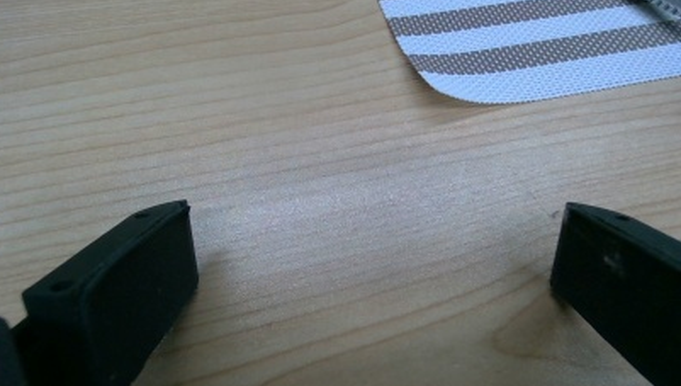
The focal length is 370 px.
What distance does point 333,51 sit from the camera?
134 mm

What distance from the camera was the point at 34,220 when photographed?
104mm

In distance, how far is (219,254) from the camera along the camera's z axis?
0.100 m

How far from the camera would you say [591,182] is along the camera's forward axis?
0.112m

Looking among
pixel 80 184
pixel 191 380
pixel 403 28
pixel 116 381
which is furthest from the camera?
pixel 403 28

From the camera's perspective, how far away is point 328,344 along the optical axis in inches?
3.59

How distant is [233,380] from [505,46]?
13.9 centimetres

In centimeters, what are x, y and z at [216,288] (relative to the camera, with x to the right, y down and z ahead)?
(-3.3, 2.5, 9.7)

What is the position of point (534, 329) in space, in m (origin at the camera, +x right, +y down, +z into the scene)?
(0.049, 0.035, 0.094)

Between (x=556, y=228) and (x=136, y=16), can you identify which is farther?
(x=136, y=16)

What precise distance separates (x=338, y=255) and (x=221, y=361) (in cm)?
3.9

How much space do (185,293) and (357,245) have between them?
4.5 cm

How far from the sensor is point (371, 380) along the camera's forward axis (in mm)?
88

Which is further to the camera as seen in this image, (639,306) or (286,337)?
(286,337)

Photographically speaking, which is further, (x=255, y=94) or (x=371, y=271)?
(x=255, y=94)

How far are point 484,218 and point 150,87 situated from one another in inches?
4.61

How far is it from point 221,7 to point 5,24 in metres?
0.081

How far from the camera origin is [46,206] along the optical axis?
10.6 cm

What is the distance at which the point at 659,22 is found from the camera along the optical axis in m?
0.141

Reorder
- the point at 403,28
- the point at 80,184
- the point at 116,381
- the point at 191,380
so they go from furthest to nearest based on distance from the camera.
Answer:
the point at 403,28 → the point at 80,184 → the point at 191,380 → the point at 116,381

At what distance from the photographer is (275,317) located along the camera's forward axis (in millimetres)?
94

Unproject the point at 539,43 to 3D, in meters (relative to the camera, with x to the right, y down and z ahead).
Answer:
(0.073, -0.055, 0.136)

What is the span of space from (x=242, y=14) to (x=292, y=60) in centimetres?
3.2
